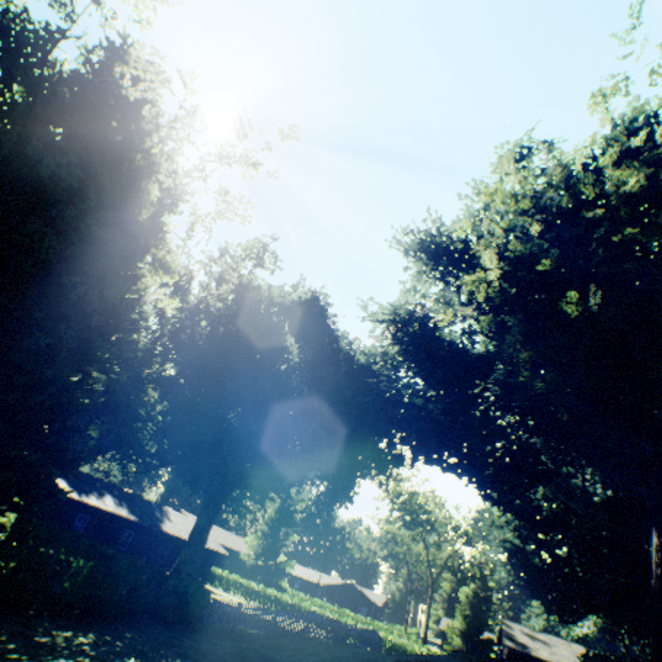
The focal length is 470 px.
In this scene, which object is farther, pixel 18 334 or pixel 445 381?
pixel 445 381

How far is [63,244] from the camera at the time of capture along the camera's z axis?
17804 millimetres

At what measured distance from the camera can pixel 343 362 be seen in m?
34.8

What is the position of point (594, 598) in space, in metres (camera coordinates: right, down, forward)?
(19.34, 20.03, 35.20)

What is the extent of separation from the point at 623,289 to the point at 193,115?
20904 mm

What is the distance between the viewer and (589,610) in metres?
34.4

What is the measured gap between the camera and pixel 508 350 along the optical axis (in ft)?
75.4

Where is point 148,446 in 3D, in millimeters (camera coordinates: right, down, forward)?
(-14189, 9053, 34126)

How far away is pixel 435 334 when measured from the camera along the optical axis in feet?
103

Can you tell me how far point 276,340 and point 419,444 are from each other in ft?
48.0

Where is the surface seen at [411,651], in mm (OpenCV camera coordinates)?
(6271, 25273, 35460)

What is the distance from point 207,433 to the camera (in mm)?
35564

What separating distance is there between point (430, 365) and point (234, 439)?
53.5ft

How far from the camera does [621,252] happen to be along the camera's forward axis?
2397cm

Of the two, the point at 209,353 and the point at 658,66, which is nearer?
the point at 658,66

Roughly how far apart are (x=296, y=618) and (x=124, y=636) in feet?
44.2

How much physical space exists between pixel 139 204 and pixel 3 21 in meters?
5.88

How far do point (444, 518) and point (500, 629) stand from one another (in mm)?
13661

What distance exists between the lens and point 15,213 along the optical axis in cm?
1785

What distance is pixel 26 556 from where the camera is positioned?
12640 millimetres

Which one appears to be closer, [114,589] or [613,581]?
[114,589]

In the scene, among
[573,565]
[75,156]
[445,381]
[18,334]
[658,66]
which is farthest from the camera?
[573,565]

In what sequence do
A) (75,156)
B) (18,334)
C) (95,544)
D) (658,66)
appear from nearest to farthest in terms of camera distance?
(75,156)
(18,334)
(658,66)
(95,544)
